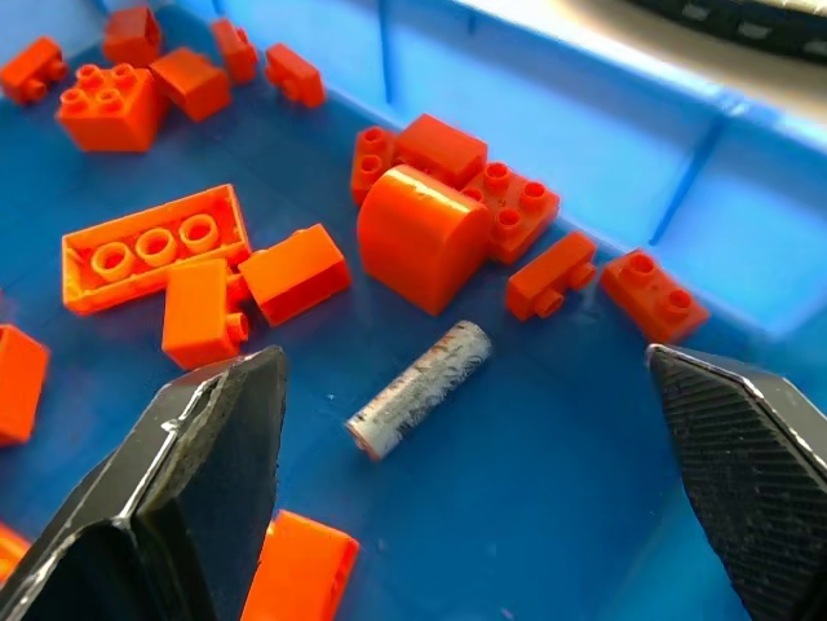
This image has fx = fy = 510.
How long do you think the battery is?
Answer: I'd put the battery at 4.9cm.
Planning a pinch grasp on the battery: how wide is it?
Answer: Around 1.3cm across.
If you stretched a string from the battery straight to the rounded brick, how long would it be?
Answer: About 4.3cm.
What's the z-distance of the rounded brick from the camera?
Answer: The rounded brick sits about 14.8cm away.
